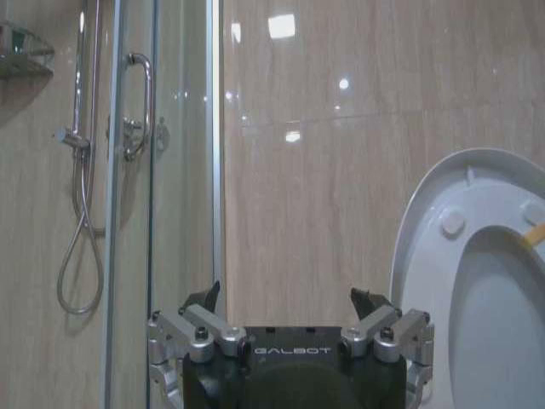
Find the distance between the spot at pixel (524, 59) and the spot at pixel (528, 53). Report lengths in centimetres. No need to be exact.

approx. 2 centimetres

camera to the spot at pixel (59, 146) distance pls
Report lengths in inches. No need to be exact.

approx. 36 inches

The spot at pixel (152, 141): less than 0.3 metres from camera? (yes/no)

no

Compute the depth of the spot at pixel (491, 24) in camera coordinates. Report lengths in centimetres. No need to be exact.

approx. 87 centimetres

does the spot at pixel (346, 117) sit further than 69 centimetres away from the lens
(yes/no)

yes

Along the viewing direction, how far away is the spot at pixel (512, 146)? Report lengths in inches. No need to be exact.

approx. 32 inches

